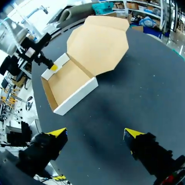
- Distance between the table at pixel (151,88) and the box at pixel (65,82) please
(in meters) No need to be exact. Digits only.
= 0.28
- Is the box at pixel (65,82) nearer to the point the photo was taken from than the table at pixel (151,88)? (yes/no)
= no
- Which is nearer to us in this shot, the spot at (90,150) or the spot at (39,138)?
= spot at (39,138)
- Could you check which is nearer to the camera, the spot at (125,163) or the spot at (159,64)?
= spot at (125,163)
- How far from the spot at (125,163) is the spot at (74,139), in meters? No need to be exact. Digits only.
= 0.15
